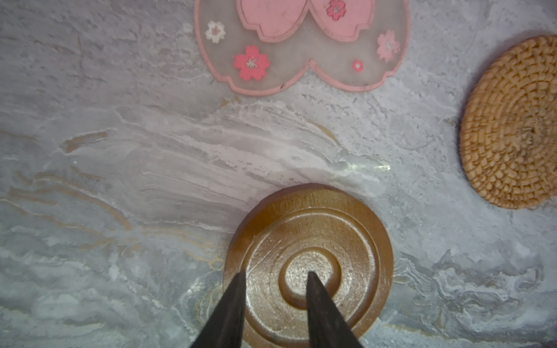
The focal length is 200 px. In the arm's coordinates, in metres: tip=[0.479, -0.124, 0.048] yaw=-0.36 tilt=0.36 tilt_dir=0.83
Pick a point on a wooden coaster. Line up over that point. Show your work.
Wooden coaster: at (310, 228)
Where the gripper would land: (271, 254)
Offset right in the image ≈ 0.024 m
Offset up in the image ≈ 0.013 m
Image right, in the arm's axes = (cos(yaw), sin(yaw)) = (cos(-0.36), sin(-0.36)) = (0.936, -0.352)
Image up, in the arm's axes = (-sin(yaw), cos(yaw)) = (0.352, 0.936)
Move = offset right · image right + offset up · image up = 0.024 · (0.936, -0.352) + 0.013 · (0.352, 0.936) = (0.027, 0.004) m
Goal = tip + move = (0.479, -0.124) + (0.027, 0.004) = (0.506, -0.120) m
Distance to move = √(0.027² + 0.004²) = 0.027 m
Lined up before the move (within 0.02 m)? 0.027 ≥ 0.02, so no
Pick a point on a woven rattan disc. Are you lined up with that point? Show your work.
Woven rattan disc: at (503, 91)
Where the gripper would land: (271, 254)
Offset right in the image ≈ 0.150 m
Offset up in the image ≈ 0.093 m
Image right, in the arm's axes = (cos(yaw), sin(yaw)) = (cos(-0.36), sin(-0.36)) = (0.936, -0.352)
Image up, in the arm's axes = (-sin(yaw), cos(yaw)) = (0.352, 0.936)
Move = offset right · image right + offset up · image up = 0.150 · (0.936, -0.352) + 0.093 · (0.352, 0.936) = (0.173, 0.034) m
Goal = tip + move = (0.479, -0.124) + (0.173, 0.034) = (0.652, -0.090) m
Distance to move = √(0.173² + 0.034²) = 0.176 m
Lined up (within 0.02 m)? 0.176 ≥ 0.02, so no
